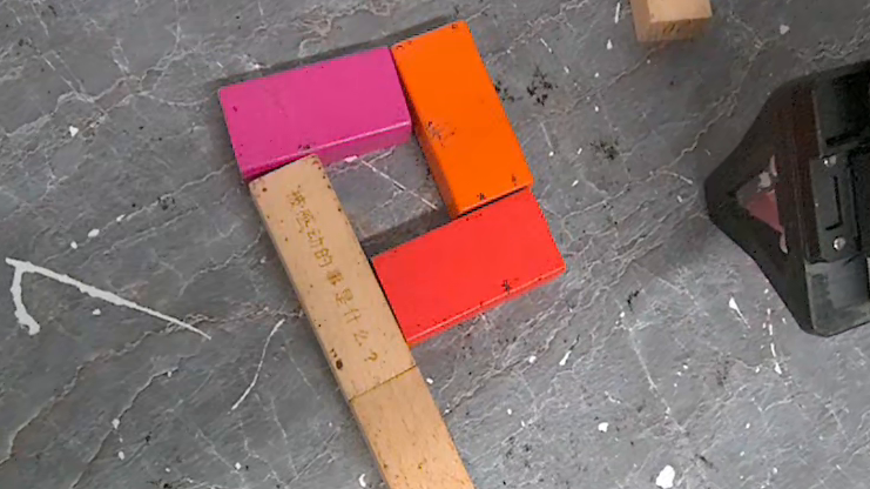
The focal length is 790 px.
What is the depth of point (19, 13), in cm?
27.2
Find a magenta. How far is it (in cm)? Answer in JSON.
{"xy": [312, 107], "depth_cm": 26.4}
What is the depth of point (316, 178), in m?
0.261
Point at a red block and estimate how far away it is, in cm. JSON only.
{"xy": [467, 262], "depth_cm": 26.3}
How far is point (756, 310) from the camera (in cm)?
28.9
